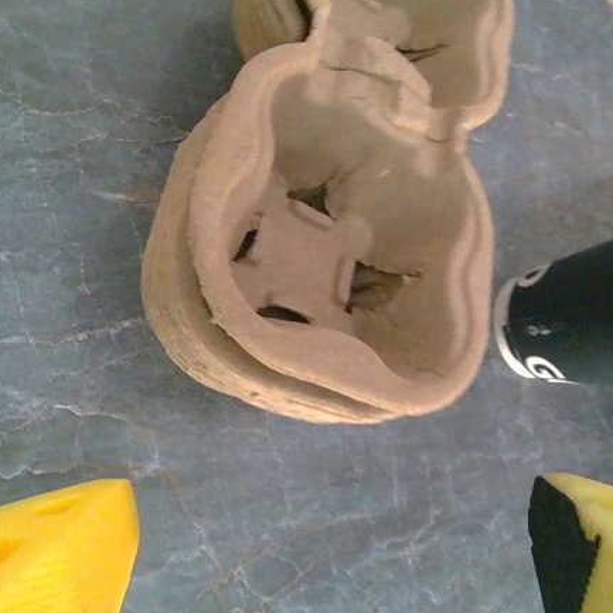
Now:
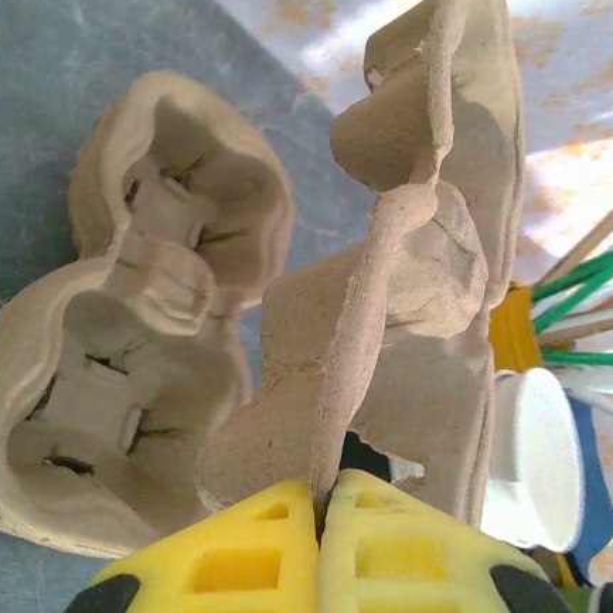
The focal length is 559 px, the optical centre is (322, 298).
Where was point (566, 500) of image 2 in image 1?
out of view
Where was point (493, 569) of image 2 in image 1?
on the gripper
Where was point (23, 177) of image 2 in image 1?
[207, 7]
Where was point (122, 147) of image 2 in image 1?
out of view
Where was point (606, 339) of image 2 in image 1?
out of view
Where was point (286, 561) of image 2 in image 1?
on the gripper
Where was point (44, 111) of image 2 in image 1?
out of view
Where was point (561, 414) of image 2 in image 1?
out of view
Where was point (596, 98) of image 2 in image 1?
out of view
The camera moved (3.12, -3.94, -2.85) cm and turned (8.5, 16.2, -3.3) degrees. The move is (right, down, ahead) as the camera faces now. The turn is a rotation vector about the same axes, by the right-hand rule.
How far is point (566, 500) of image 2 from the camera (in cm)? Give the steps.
In image 1: out of view, so can't triangulate
Depth ≈ 28.2 cm
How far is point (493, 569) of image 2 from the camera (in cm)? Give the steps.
In image 1: it moves with the camera, so can't triangulate
Depth ≈ 6.2 cm
